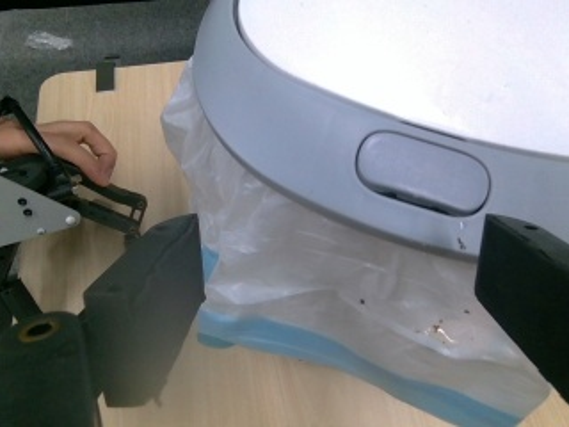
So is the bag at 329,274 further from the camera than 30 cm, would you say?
no
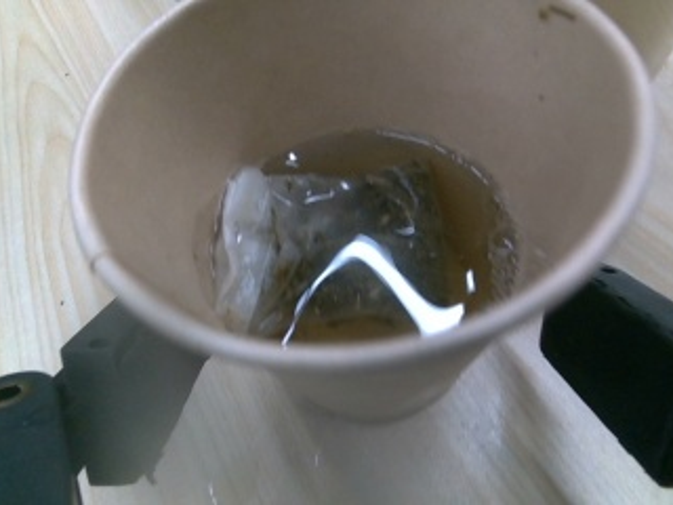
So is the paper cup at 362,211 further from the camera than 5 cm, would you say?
yes
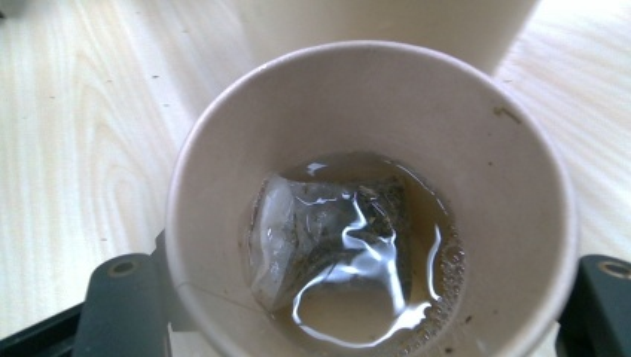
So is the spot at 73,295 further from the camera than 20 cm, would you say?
no
